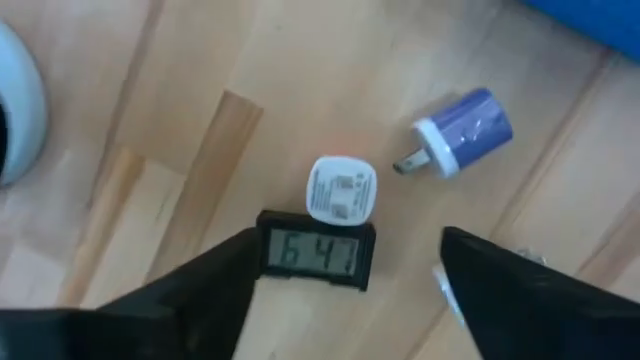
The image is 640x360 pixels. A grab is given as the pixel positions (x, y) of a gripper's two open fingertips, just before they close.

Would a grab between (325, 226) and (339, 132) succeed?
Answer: Yes

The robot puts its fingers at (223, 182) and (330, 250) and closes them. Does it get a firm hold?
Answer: No

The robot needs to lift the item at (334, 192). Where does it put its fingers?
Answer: [[289, 179], [392, 183]]

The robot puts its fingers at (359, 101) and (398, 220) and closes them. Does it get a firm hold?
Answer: No

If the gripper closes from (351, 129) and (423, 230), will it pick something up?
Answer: No

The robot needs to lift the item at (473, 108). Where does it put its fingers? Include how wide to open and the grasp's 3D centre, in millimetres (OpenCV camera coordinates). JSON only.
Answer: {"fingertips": [[414, 94], [460, 182]], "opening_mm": 50, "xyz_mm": [57, -22, 161]}

